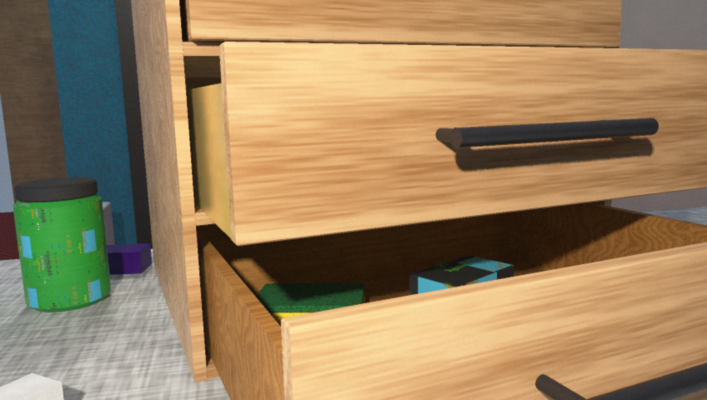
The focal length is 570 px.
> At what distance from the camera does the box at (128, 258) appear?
About 0.676 meters.
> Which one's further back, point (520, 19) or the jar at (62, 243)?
The jar at (62, 243).
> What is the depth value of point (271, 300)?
About 0.468 meters.
